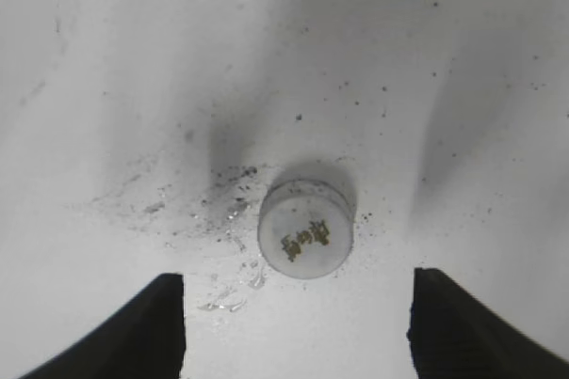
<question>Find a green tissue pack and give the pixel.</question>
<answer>I can't spot any green tissue pack.</answer>
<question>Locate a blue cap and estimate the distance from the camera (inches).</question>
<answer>The camera can't see the blue cap from here.</answer>
